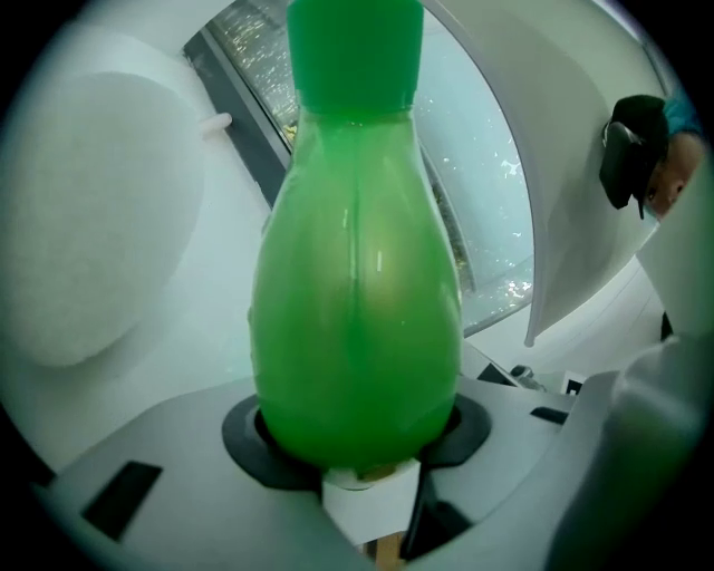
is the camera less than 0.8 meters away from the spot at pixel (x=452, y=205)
Yes.
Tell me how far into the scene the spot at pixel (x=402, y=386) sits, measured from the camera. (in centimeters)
Approximately 5.3 centimeters.
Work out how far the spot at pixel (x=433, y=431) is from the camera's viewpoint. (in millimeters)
Approximately 58 millimeters.
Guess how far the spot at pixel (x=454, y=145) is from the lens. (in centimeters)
Approximately 34.6 centimeters.
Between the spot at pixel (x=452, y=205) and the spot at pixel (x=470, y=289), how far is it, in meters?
Approximately 0.275 meters.
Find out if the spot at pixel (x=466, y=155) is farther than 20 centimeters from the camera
Yes.
